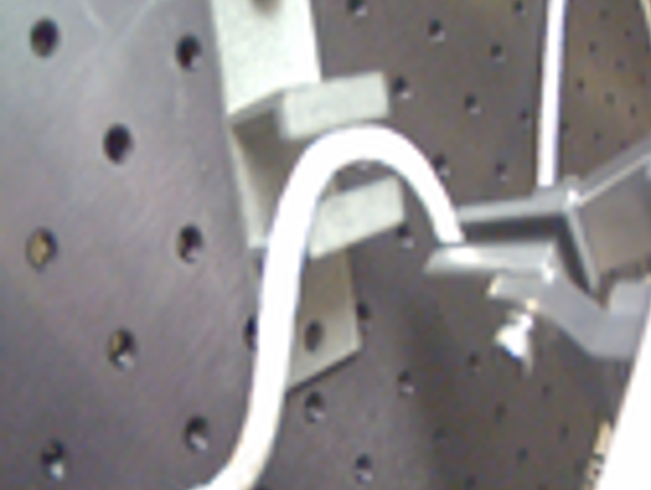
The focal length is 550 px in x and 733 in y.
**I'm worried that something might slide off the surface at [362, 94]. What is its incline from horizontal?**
3 degrees

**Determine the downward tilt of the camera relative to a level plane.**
53 degrees

